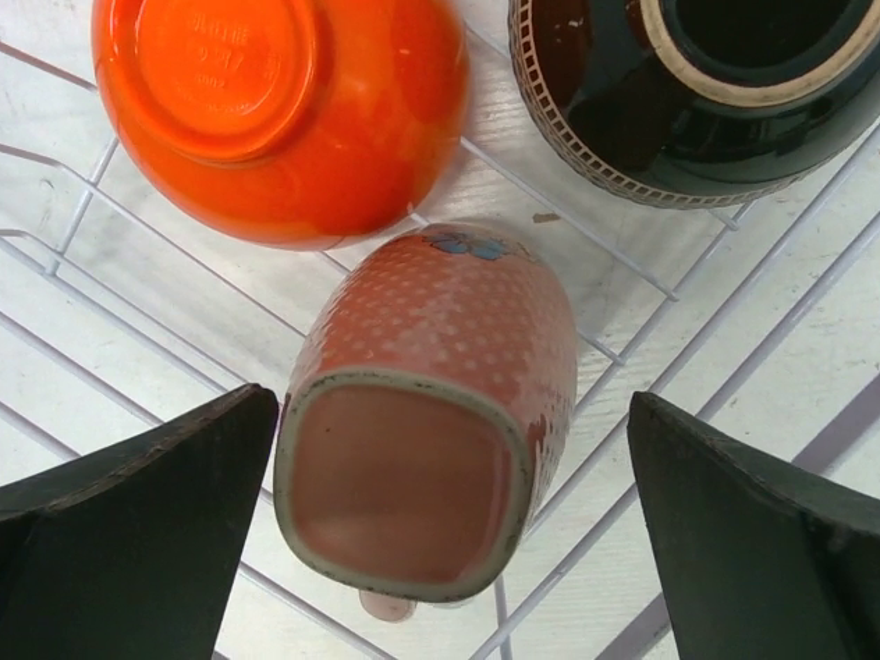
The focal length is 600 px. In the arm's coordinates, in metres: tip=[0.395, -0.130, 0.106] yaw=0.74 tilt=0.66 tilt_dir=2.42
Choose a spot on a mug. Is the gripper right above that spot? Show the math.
Mug: pixel (425, 426)
Where the gripper would land: (448, 401)
Gap right in the image ≈ 0.000 m
Gap up in the image ≈ 0.008 m (as if seen from straight overhead; perspective puts the point's pixel below the landing spot)
Image right, in the arm's axes = (cos(yaw), sin(yaw)) = (cos(0.74), sin(0.74)) = (0.738, 0.674)
Image up, in the arm's axes = (-sin(yaw), cos(yaw)) = (-0.674, 0.738)
Move = gap right * image right + gap up * image up = 0.000 * (0.738, 0.674) + 0.008 * (-0.674, 0.738) = (-0.005, 0.006) m
Goal = tip + move = (0.395, -0.130) + (-0.005, 0.006) = (0.390, -0.124) m
Distance to move = sqrt((-0.005)^2 + 0.006^2) = 0.008 m
Lined up (within 0.02 m)? 0.008 < 0.02, so yes
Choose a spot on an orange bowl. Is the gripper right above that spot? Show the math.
Orange bowl: pixel (286, 95)
Where the gripper would land: (448, 401)
Gap right in the image ≈ -0.039 m
Gap up in the image ≈ 0.072 m
Image right, in the arm's axes = (cos(yaw), sin(yaw)) = (cos(0.74), sin(0.74)) = (0.738, 0.674)
Image up, in the arm's axes = (-sin(yaw), cos(yaw)) = (-0.674, 0.738)
Move = gap right * image right + gap up * image up = -0.039 * (0.738, 0.674) + 0.072 * (-0.674, 0.738) = (-0.077, 0.027) m
Goal = tip + move = (0.395, -0.130) + (-0.077, 0.027) = (0.318, -0.103) m
Distance to move = sqrt((-0.077)^2 + 0.027^2) = 0.082 m
Lined up (within 0.02 m)? 0.082 >= 0.02, so no
